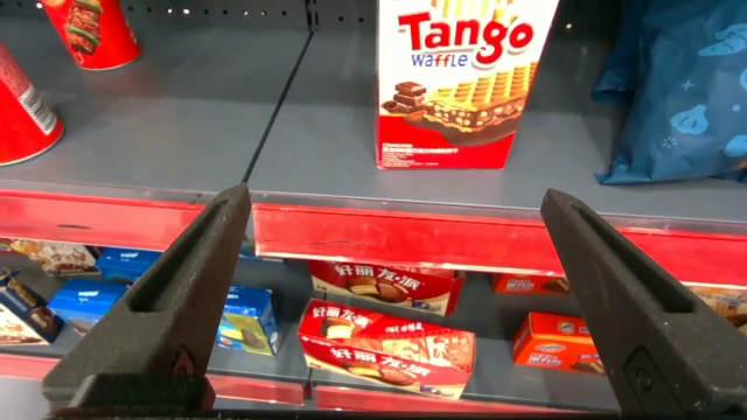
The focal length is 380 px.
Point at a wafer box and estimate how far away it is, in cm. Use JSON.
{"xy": [461, 82], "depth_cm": 24.8}
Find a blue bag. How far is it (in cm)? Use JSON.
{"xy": [682, 88], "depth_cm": 25.2}
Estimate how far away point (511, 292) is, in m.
0.682
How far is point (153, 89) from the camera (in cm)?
39.3
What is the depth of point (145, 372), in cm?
6.3
